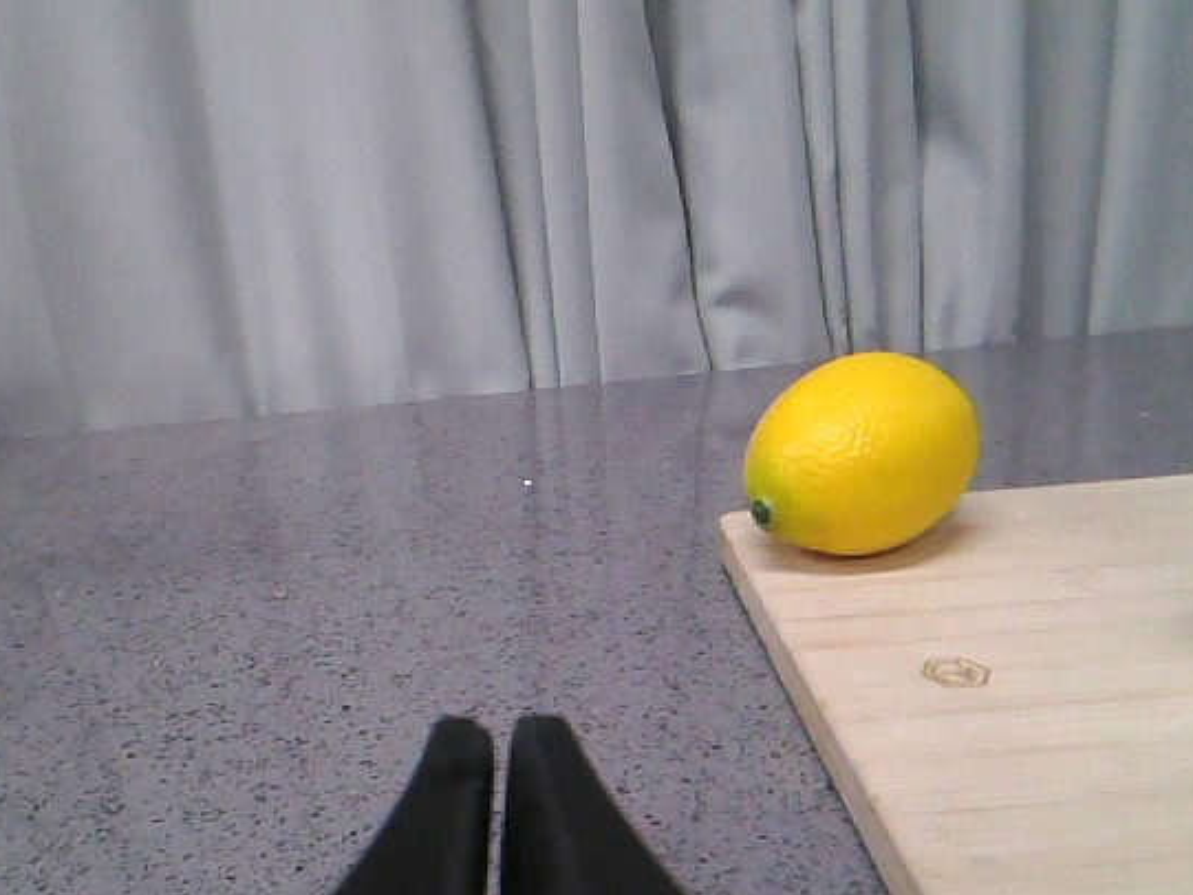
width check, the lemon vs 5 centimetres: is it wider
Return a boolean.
true
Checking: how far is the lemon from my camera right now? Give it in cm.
about 35.0 centimetres
